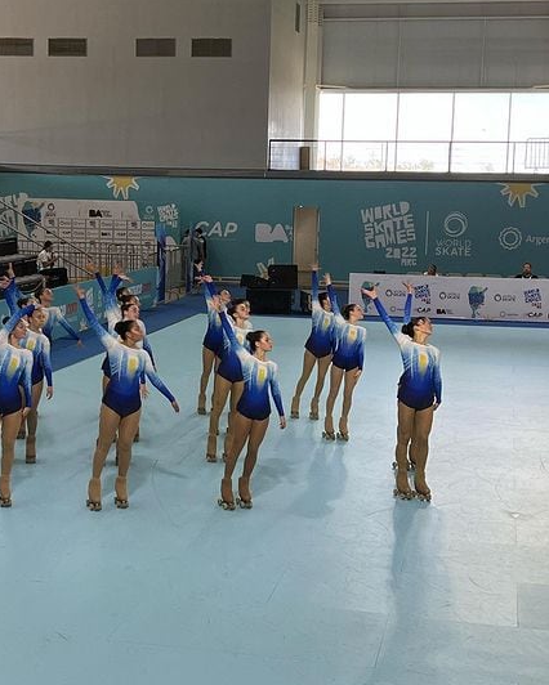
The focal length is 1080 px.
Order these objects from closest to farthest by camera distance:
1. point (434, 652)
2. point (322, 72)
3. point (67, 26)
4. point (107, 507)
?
1. point (434, 652)
2. point (107, 507)
3. point (67, 26)
4. point (322, 72)

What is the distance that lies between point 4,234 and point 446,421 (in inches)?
736

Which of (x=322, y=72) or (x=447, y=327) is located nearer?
(x=447, y=327)

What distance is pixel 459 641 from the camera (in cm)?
826

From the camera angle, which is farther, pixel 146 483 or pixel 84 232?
pixel 84 232

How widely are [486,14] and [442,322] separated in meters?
15.6

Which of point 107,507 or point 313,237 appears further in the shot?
point 313,237

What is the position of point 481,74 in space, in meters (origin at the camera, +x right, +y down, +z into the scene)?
(7.33, -9.54, 38.65)

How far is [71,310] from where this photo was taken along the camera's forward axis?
23483mm

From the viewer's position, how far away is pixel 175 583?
921 cm

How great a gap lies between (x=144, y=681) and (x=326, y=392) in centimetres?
1129

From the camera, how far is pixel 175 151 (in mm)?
32531

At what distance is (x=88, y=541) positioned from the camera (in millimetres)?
10248

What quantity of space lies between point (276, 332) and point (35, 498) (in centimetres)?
1444

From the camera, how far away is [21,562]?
9.60 meters

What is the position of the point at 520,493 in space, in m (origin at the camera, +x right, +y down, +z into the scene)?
(2.82, 1.74, 12.54)

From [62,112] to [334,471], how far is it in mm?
22620

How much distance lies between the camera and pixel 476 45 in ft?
127

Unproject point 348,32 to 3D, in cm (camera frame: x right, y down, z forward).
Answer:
(268, -1123, 3924)

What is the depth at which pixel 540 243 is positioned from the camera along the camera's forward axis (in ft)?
105

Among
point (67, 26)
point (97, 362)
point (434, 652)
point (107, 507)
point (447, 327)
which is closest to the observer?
point (434, 652)

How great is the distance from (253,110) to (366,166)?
15.7ft

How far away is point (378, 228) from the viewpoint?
32.5 meters
